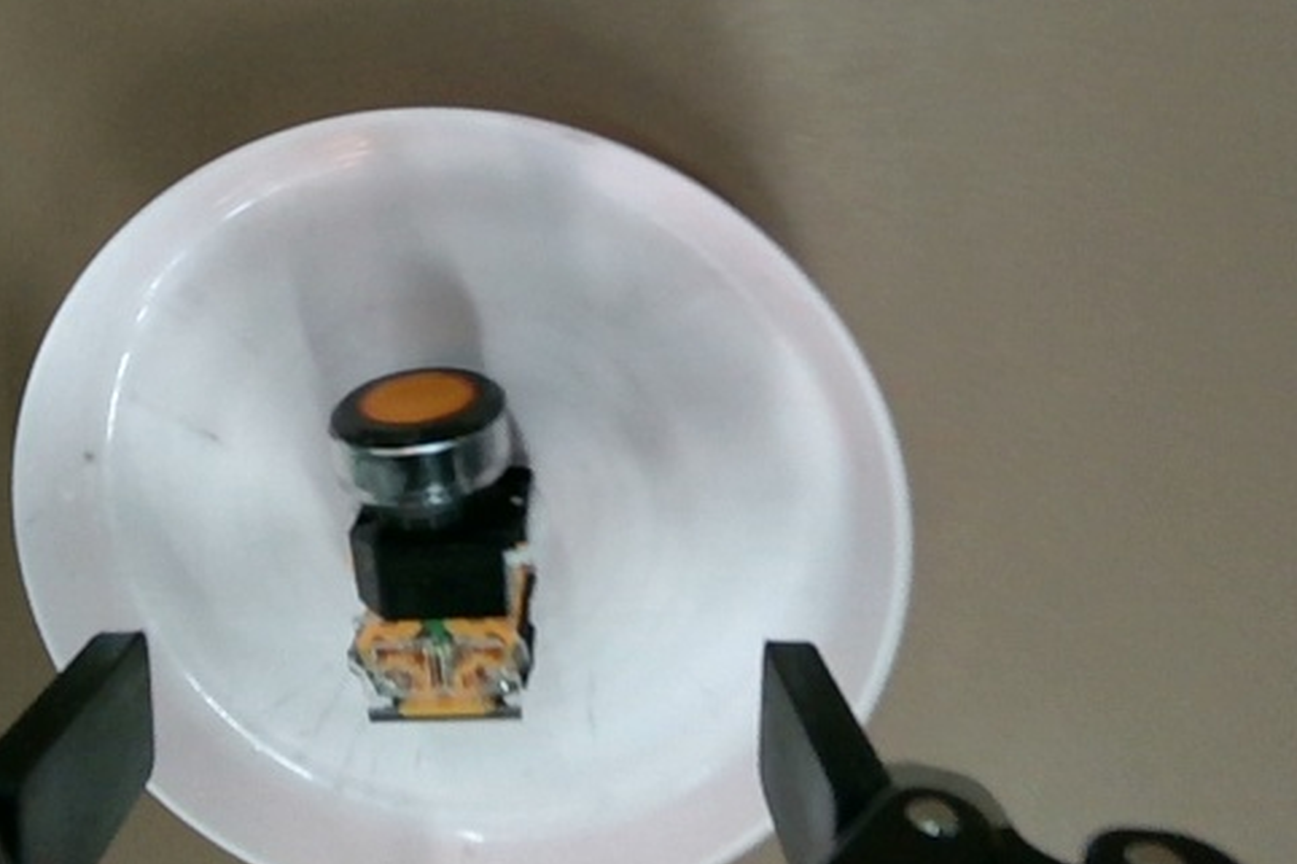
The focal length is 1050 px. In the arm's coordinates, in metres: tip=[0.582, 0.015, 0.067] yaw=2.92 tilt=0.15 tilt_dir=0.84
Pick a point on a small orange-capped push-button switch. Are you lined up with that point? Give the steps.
Small orange-capped push-button switch: at (429, 545)
Spot straight below the gripper: (488, 564)
Offset right in the picture ~ -0.011 m
Offset up in the picture ~ 0.004 m
Picture right, in the arm's axes = (cos(yaw), sin(yaw)) = (cos(2.92), sin(2.92)) = (-0.976, 0.220)
Picture up, in the arm's axes = (-sin(yaw), cos(yaw)) = (-0.220, -0.976)
Move = offset right * picture right + offset up * picture up = -0.011 * (-0.976, 0.220) + 0.004 * (-0.220, -0.976) = (0.010, -0.006) m
New position = tip + move = (0.582, 0.015) + (0.010, -0.006) = (0.592, 0.009) m
Length of the move = sqrt(0.010**2 + (-0.006)**2) = 0.012 m
Lined up (within 0.02 m)? 0.012 < 0.02, so yes
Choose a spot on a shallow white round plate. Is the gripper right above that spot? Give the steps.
Shallow white round plate: at (178, 337)
Spot straight below the gripper: (488, 564)
Offset right in the picture ~ -0.067 m
Offset up in the picture ~ 0.035 m
Picture right, in the arm's axes = (cos(yaw), sin(yaw)) = (cos(2.92), sin(2.92)) = (-0.976, 0.220)
Picture up, in the arm's axes = (-sin(yaw), cos(yaw)) = (-0.220, -0.976)
Move = offset right * picture right + offset up * picture up = -0.067 * (-0.976, 0.220) + 0.035 * (-0.220, -0.976) = (0.058, -0.049) m
New position = tip + move = (0.582, 0.015) + (0.058, -0.049) = (0.640, -0.034) m
Length of the move = sqrt(0.058**2 + (-0.049)**2) = 0.076 m
Lined up (within 0.02 m)? 0.076 >= 0.02, so no
